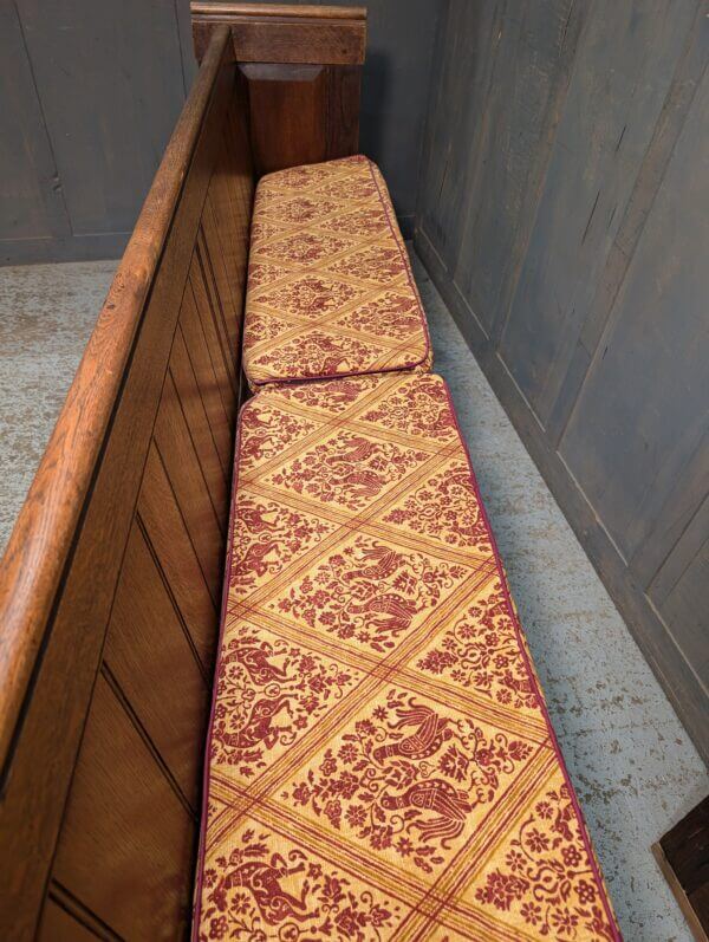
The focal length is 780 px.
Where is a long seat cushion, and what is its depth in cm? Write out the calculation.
Pixel: (379, 695)
Edge pixels: (327, 383), (422, 936)
Apparent size = √((422 − 327)² + (936 − 383)²) = 561 px
Real size ≈ 61.0 cm
Distance = focal length × real size ÷ apparent size = 780 × 61.0 ÷ 561 = 84.8 cm
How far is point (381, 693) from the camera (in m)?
0.86
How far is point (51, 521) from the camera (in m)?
0.54
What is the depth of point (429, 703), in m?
0.85
